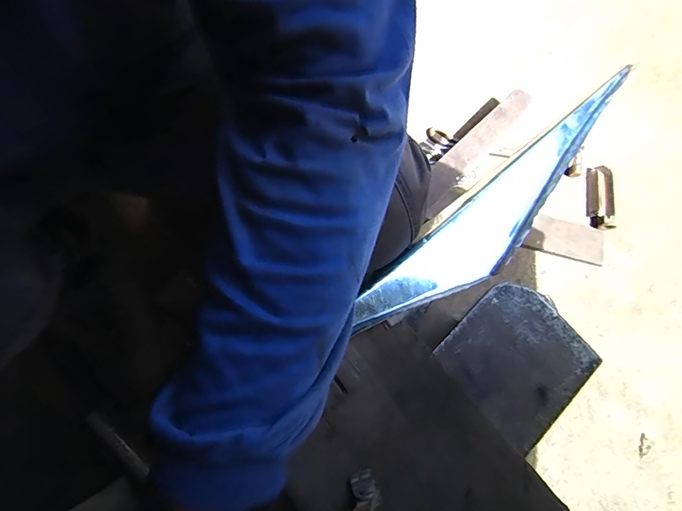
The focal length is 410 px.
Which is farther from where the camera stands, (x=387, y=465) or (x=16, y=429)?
(x=16, y=429)

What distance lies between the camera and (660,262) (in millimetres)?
713

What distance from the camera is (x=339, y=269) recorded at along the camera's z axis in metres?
0.22

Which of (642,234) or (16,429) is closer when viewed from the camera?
(16,429)

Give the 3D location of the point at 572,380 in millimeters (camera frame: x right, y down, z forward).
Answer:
(217, 118, 394)

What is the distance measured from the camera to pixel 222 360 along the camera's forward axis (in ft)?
0.71

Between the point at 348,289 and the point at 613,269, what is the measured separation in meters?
0.66

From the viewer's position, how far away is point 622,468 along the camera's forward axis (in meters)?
0.61

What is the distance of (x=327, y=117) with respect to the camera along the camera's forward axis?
0.634 feet

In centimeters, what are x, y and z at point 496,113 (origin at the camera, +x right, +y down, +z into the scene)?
(27.2, -25.1, 72.9)

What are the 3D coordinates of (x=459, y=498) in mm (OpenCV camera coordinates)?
(92, 190, 323)

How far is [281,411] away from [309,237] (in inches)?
3.92

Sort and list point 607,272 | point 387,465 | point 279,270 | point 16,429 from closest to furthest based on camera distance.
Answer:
1. point 279,270
2. point 387,465
3. point 16,429
4. point 607,272

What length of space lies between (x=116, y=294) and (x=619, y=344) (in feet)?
2.49

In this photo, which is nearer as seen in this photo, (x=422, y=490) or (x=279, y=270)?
(x=279, y=270)

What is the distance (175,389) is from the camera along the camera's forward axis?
23.0cm

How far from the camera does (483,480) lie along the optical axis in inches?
12.85

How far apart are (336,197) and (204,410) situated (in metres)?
0.13

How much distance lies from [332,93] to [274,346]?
0.13m

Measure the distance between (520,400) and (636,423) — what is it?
1.282ft

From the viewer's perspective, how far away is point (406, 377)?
335 millimetres

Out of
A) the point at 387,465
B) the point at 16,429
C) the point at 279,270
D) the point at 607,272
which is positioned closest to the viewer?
the point at 279,270

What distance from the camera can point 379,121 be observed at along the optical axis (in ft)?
0.67
